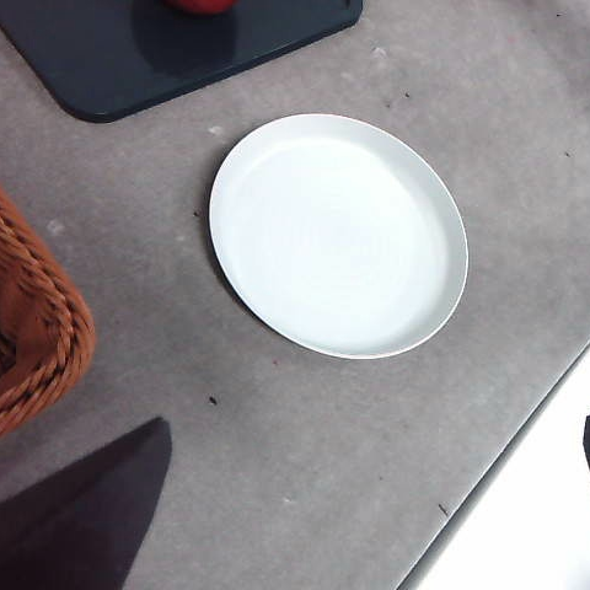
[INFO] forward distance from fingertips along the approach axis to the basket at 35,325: 14 centimeters.
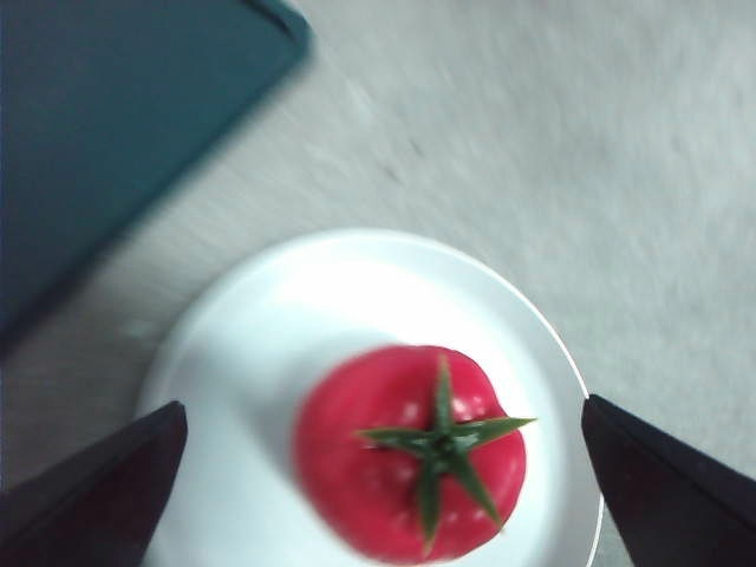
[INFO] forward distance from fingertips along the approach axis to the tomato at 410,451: 3 centimeters.
